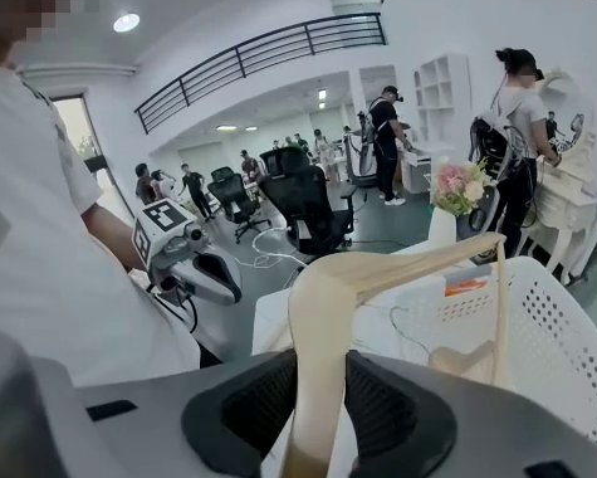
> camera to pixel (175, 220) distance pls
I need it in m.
0.27 m
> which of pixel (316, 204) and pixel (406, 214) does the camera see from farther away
pixel (406, 214)
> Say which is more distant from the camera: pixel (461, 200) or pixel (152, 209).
pixel (461, 200)
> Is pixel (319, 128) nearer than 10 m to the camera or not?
yes
